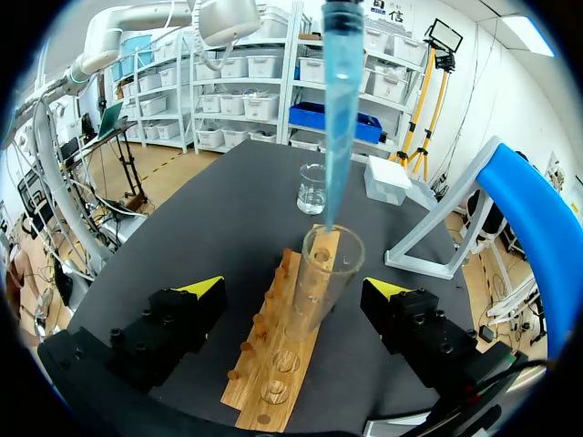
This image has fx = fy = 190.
Q1. Estimate the distance from the camera to pixel (269, 340). I need it in m.
A1. 0.19 metres.

Q2. Could you estimate how far pixel (373, 249) is from the camera (m)?
A2. 0.33 metres.

Q3. Let me know the depth of pixel (173, 122). I need it in m.
A3. 2.27 metres.

Q4. Need to know the nearer one: pixel (390, 118) or pixel (405, 99).
A4. Pixel (405, 99).

Q5. I'd like the distance from the camera to pixel (322, 321). I need it in m.
A5. 0.22 metres.

